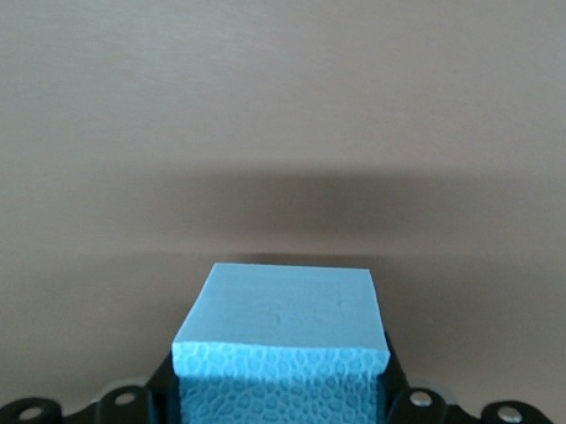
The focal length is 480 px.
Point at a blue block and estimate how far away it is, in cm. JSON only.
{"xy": [280, 351], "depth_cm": 13.0}
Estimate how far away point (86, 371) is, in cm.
22.5
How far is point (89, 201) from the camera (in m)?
0.21
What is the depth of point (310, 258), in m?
0.22
